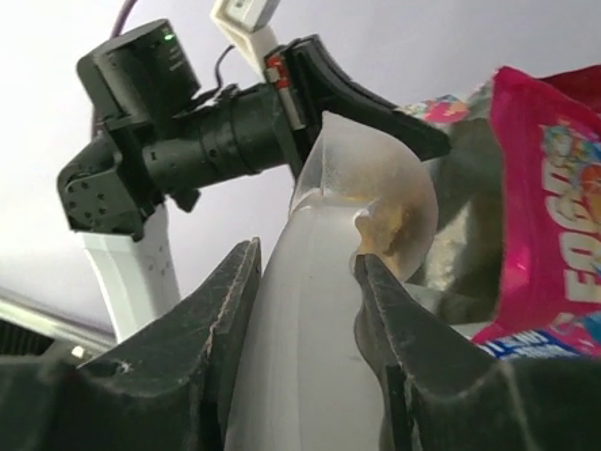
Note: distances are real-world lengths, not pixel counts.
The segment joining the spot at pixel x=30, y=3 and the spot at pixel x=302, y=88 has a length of 56.0 centimetres.
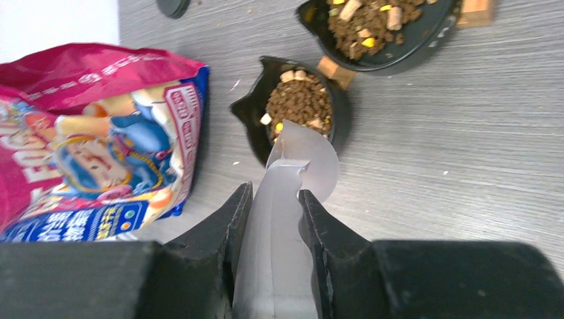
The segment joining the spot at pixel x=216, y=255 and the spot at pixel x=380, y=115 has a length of 27.3 centimetres.
